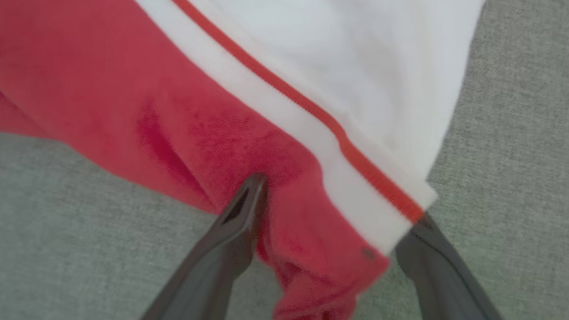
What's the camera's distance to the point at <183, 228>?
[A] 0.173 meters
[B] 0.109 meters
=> [B]
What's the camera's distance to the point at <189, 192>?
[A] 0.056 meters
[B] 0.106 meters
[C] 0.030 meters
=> [B]
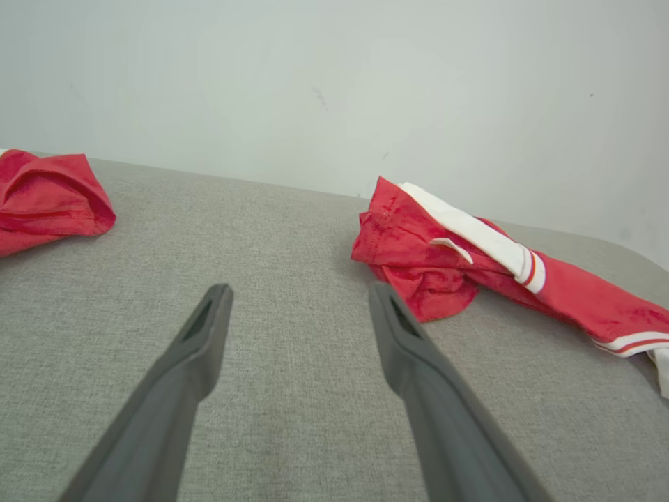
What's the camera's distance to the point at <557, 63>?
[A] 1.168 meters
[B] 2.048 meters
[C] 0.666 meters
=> [C]
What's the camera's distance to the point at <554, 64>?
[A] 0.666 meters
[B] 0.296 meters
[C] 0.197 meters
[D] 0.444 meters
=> [A]
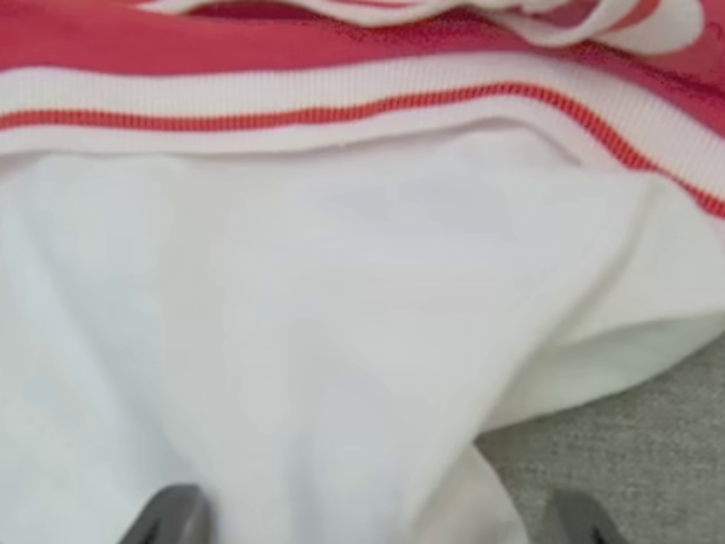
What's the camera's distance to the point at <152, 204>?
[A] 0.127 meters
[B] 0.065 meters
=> [A]
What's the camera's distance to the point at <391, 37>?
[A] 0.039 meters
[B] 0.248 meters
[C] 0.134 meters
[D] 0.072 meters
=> [C]
